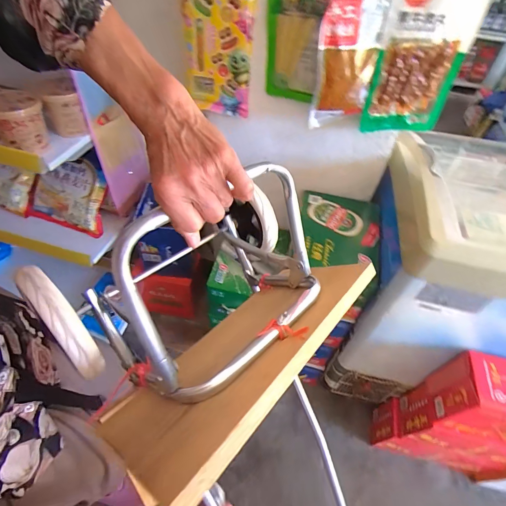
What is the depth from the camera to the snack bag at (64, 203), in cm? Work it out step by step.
Edges: (81, 158), (81, 232)
Actual span across the view ≈ 25.5 cm
Span in pixels = 232 − 158 = 74 px
Focal length ≈ 320 px
Depth = focal length × actual span ÷ span in pixels = 320 × 25.5 ÷ 74 = 110.3 cm
